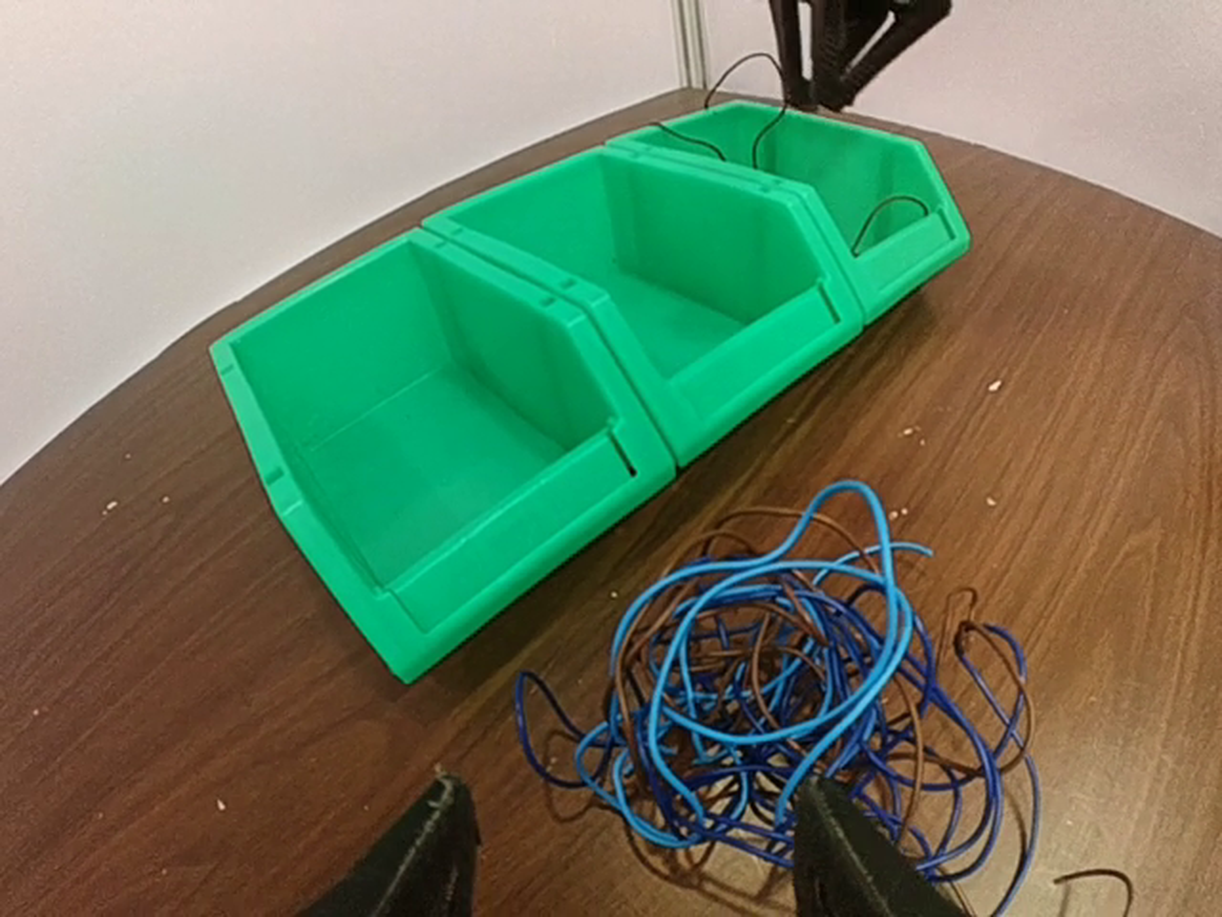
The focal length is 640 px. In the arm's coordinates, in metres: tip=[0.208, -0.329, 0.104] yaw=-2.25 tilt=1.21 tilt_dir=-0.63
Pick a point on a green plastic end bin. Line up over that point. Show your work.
Green plastic end bin: at (447, 430)
Spot straight below the gripper: (671, 890)
Gap right in the picture ≈ -0.100 m
Gap up in the picture ≈ 0.199 m
Picture right, in the arm's axes = (cos(yaw), sin(yaw)) = (cos(-2.25), sin(-2.25)) = (-0.628, -0.778)
Picture up, in the arm's axes = (-sin(yaw), cos(yaw)) = (0.778, -0.628)
Move = gap right × picture right + gap up × picture up = -0.100 × (-0.628, -0.778) + 0.199 × (0.778, -0.628) = (0.218, -0.047) m
Target = tip + move = (0.208, -0.329) + (0.218, -0.047) = (0.426, -0.376) m
Length of the move = √(0.218² + (-0.047)²) = 0.223 m
Lined up before the move (within 0.02 m)? 0.223 ≥ 0.02, so no
